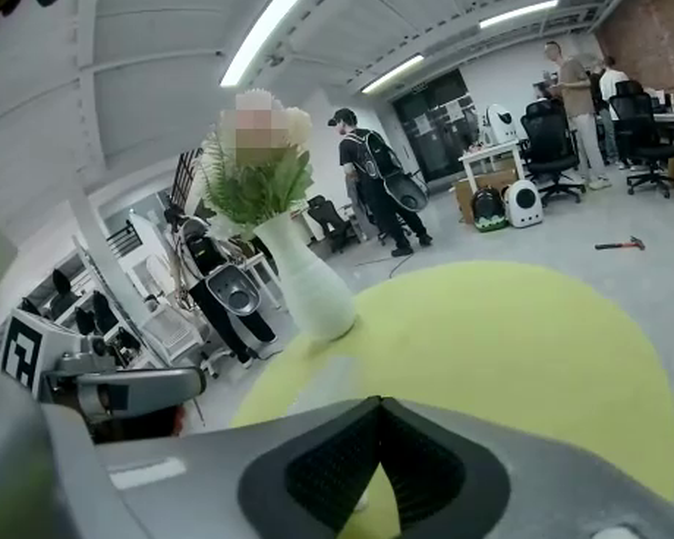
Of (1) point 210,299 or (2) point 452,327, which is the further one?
(1) point 210,299

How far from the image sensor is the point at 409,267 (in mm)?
2086

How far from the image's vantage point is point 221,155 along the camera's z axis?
0.799ft

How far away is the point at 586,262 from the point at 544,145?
172.7 centimetres

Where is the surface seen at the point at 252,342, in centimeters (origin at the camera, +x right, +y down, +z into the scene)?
(-95.3, 78.0, 237.6)

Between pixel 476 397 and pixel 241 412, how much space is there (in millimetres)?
320

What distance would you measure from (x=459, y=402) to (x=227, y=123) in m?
0.360

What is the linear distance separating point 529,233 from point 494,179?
0.687 metres

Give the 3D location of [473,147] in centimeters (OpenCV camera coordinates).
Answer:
(140.6, -137.4, 197.7)

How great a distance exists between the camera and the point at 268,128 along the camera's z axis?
0.238 m

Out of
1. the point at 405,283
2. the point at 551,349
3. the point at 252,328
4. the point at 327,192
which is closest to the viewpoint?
the point at 551,349

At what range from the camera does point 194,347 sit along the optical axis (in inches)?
79.02

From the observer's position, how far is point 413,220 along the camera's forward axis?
2.300 m

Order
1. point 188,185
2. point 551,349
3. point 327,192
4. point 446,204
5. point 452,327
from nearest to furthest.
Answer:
point 551,349, point 452,327, point 446,204, point 327,192, point 188,185

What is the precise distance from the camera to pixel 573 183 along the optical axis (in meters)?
1.649

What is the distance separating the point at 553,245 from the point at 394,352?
175.3 centimetres

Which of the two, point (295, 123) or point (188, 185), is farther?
point (188, 185)

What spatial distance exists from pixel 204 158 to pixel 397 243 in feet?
7.677

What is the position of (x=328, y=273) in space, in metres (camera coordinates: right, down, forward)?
(-0.012, 0.005, 0.333)

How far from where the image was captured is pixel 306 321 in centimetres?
32.6

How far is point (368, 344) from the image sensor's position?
284mm

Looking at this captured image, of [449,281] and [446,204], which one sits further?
[446,204]

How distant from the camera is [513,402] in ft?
0.377
